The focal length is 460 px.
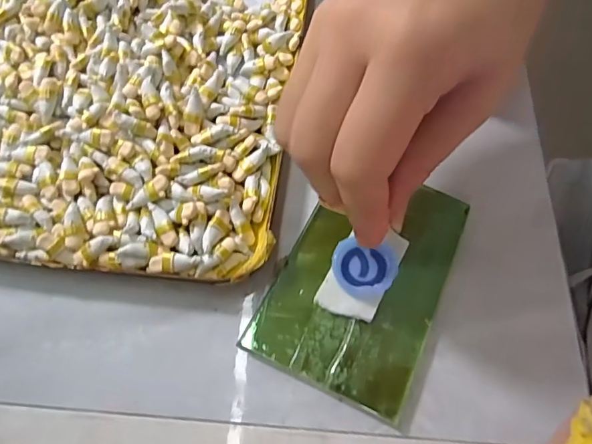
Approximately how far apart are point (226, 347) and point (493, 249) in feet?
0.409

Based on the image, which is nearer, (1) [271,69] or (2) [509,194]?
(2) [509,194]

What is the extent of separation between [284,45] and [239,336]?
0.505 feet

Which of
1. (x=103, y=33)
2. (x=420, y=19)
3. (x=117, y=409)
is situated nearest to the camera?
(x=420, y=19)

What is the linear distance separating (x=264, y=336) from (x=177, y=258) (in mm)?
49

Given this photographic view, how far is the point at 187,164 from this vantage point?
0.210 metres

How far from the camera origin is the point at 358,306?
19.3 cm

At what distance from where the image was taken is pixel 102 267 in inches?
7.72

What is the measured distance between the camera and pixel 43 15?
238 mm

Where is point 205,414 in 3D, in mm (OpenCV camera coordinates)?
(-36, 77, 184)

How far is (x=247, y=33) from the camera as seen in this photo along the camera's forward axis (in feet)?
0.828

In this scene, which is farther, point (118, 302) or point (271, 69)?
point (271, 69)

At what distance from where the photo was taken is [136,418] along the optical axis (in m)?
0.184

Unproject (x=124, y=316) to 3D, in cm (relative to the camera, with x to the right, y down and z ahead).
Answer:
(-7.6, 4.2, 20.0)

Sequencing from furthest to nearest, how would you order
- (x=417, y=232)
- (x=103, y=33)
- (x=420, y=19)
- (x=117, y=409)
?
(x=103, y=33) > (x=417, y=232) > (x=117, y=409) > (x=420, y=19)

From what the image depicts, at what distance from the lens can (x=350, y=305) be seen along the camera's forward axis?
0.193 meters

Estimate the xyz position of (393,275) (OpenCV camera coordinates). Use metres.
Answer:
(0.041, 0.023, 0.196)

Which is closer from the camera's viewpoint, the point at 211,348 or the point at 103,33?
the point at 211,348

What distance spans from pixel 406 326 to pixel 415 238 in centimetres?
4.0

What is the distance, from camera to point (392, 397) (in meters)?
0.182

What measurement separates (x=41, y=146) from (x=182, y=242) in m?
0.086

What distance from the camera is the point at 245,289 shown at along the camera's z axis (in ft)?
0.671

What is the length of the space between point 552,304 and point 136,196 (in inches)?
7.28
